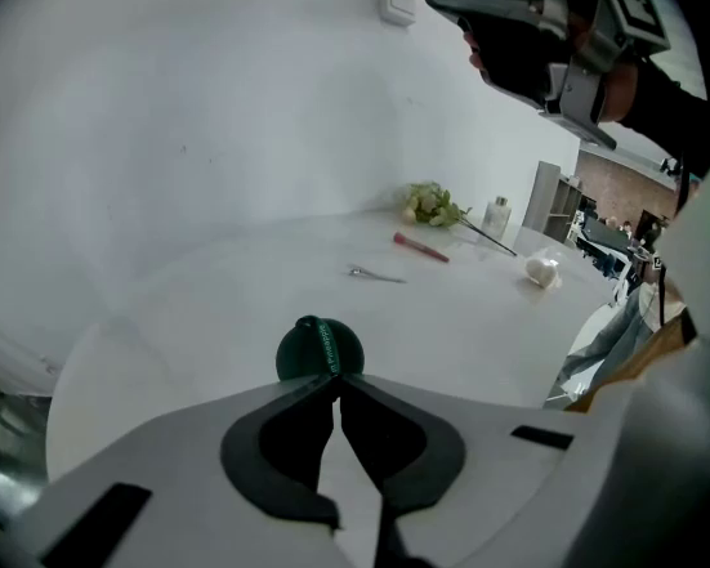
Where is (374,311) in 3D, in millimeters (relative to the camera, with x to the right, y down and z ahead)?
(23, 32, 232)

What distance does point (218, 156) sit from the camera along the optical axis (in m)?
0.318

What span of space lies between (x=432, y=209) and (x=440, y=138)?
27.3 cm

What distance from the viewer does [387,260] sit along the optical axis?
0.324 meters

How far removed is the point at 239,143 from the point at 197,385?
1.505 feet

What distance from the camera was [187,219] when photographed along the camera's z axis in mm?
356

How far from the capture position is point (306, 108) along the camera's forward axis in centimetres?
33.7

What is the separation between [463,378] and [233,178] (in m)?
0.535

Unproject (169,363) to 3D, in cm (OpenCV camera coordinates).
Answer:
(-19.8, 9.0, 14.9)

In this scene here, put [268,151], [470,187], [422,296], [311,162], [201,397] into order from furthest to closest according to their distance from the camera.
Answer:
[470,187]
[311,162]
[268,151]
[422,296]
[201,397]

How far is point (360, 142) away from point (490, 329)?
1.595 ft

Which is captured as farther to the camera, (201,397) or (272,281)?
(272,281)

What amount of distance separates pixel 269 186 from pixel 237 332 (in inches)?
14.34

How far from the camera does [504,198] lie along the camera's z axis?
1.404ft

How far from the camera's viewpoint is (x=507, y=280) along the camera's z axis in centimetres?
30.1

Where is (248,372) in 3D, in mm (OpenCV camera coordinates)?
(-99, 86, 159)

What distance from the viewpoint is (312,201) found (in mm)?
467

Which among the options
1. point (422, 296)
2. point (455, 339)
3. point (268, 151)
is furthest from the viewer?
point (268, 151)

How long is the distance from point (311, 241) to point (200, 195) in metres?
0.293

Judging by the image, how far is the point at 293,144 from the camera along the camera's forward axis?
373mm

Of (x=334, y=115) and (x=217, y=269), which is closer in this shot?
(x=217, y=269)

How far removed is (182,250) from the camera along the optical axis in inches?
15.16

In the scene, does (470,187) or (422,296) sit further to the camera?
(470,187)
